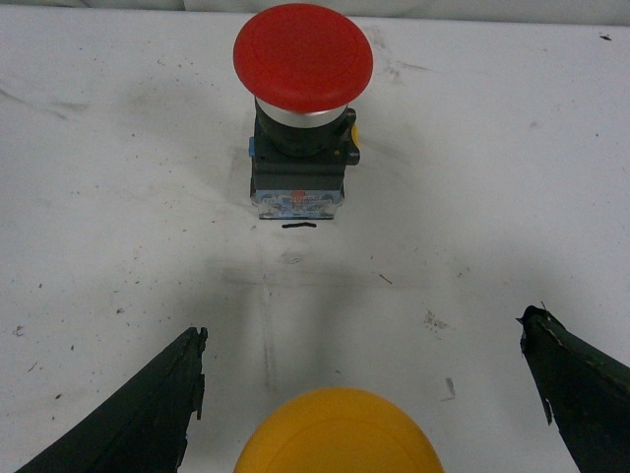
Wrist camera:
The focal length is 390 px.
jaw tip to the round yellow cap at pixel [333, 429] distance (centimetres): 3.5
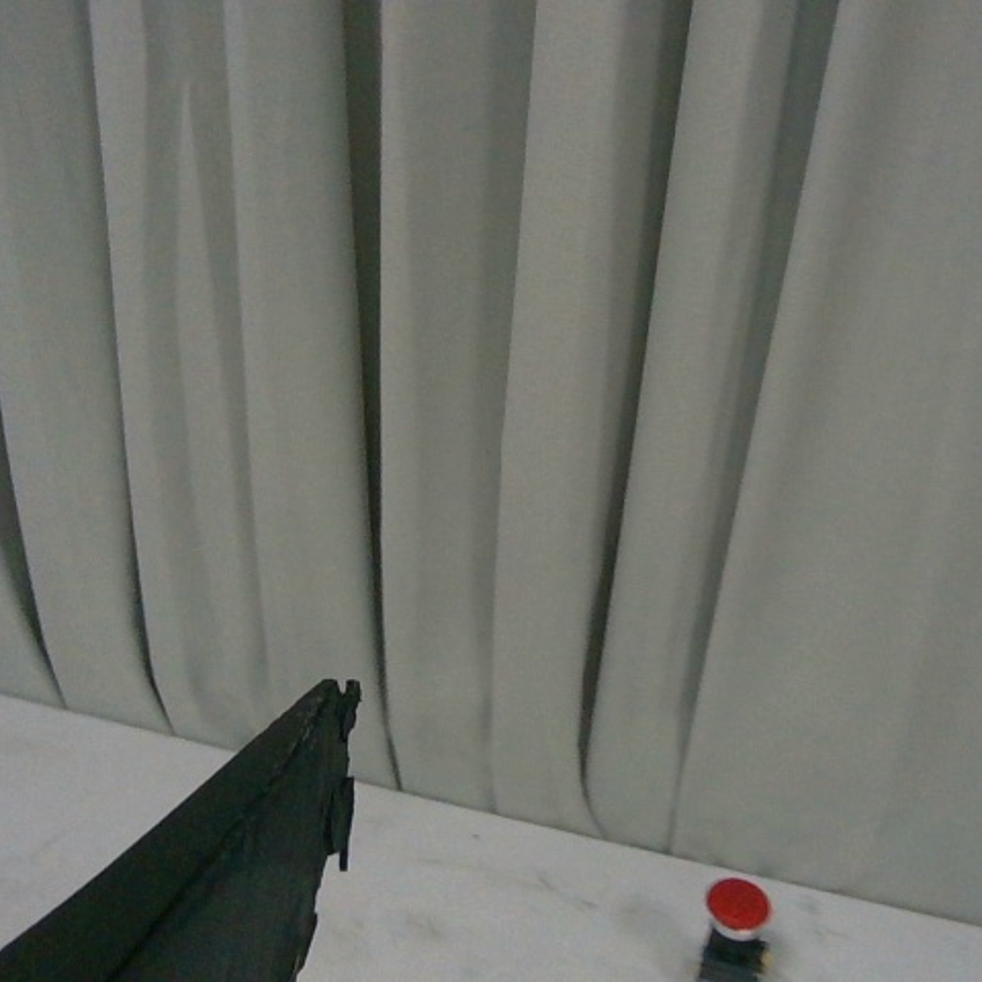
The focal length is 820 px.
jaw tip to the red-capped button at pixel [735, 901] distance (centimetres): 44.6
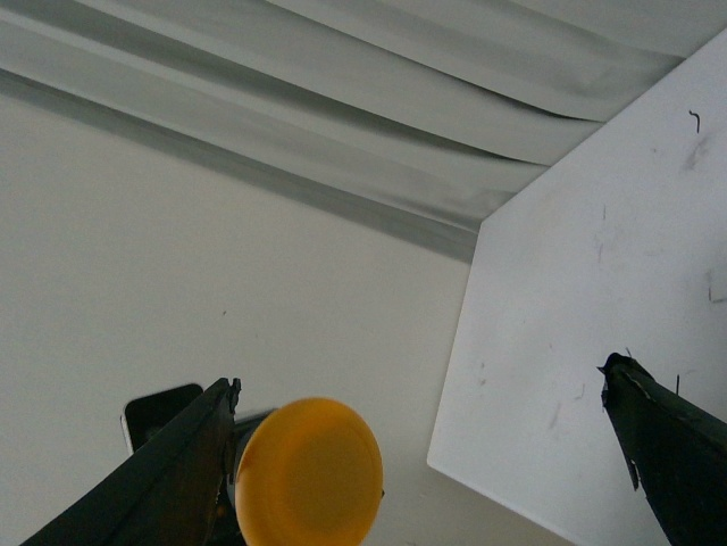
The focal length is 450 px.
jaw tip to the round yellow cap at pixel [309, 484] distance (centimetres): 2.9
